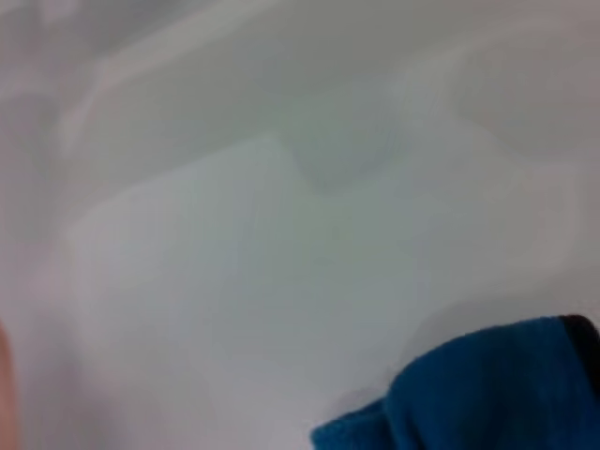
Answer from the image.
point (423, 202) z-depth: 23.3 centimetres
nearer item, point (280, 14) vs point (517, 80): Point (517, 80)
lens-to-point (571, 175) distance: 21.8 centimetres
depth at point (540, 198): 21.9 centimetres
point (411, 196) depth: 23.6 centimetres
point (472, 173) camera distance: 23.0 centimetres
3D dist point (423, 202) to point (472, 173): 2.3 centimetres
